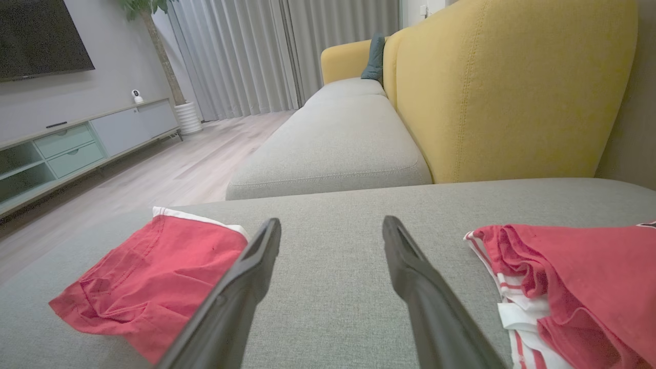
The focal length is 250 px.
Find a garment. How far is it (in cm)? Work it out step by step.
Position in the image: (135, 299)
Edge pixels: (102, 334), (193, 215)
Apparent size = sqrt((193 - 102)**2 + (334 - 215)**2) = 150 px
True size ~ 14.7 cm
Depth = focal length * true size / apparent size = 250 * 14.7 / 150 = 24.5 cm
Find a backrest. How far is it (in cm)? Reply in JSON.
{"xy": [513, 65], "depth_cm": 41.5}
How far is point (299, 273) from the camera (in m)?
0.285
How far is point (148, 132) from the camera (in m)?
2.486
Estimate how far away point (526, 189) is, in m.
0.383
